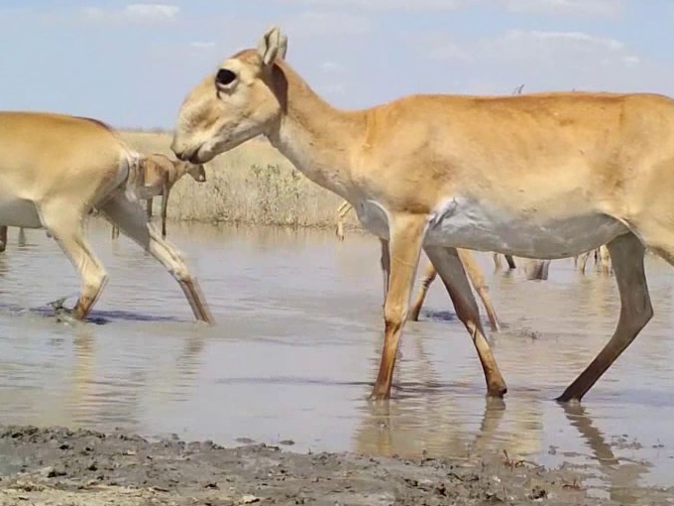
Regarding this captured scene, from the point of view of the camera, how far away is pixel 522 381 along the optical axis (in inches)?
460

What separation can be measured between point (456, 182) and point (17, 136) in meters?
6.09

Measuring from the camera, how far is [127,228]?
15.4m

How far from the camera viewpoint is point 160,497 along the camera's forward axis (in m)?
6.78

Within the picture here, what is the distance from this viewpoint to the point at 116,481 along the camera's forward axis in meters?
7.03

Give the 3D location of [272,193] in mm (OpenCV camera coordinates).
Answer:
(-1454, -1321, 33969)

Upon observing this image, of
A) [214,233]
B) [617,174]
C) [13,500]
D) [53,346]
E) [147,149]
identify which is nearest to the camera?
[13,500]

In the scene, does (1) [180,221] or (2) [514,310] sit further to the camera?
(1) [180,221]

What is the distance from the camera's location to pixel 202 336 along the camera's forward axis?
13480 millimetres

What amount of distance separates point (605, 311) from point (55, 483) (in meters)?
11.7

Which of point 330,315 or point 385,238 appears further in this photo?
point 330,315

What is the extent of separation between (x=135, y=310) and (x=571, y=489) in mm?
8796

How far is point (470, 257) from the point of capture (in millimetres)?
16094

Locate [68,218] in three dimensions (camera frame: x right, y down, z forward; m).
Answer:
(-2.60, -0.33, 14.70)

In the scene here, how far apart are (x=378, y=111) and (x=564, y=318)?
672 cm

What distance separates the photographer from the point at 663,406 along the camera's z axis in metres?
10.7

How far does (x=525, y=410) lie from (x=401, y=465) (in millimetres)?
2550

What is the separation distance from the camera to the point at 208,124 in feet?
34.3

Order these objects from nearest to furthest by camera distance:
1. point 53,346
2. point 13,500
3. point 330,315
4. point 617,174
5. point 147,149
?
point 13,500, point 617,174, point 53,346, point 330,315, point 147,149

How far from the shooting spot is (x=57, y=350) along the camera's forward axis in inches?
473

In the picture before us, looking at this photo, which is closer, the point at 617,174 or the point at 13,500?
the point at 13,500

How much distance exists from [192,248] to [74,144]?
9743mm

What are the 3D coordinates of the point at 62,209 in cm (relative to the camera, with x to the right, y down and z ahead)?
(-266, -42, 1472)
